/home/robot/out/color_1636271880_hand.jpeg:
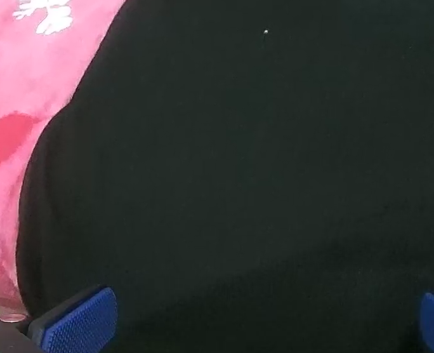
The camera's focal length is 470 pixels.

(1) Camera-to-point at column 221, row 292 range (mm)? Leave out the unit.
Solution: 166
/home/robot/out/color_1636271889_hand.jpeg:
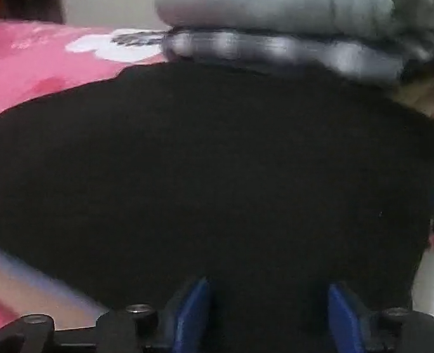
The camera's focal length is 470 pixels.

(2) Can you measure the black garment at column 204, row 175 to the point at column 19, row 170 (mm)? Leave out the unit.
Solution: 98
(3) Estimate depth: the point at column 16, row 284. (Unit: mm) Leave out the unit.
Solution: 216
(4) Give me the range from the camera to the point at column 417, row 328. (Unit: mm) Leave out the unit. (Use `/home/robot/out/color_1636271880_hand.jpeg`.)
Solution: 142
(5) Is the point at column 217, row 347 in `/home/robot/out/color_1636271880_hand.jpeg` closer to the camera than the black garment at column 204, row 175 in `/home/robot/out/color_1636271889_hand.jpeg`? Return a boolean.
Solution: true
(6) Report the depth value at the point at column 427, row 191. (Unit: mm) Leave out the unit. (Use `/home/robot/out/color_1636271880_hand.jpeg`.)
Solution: 173
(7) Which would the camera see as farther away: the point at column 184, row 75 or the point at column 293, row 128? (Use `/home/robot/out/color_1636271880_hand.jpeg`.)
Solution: point at column 184, row 75
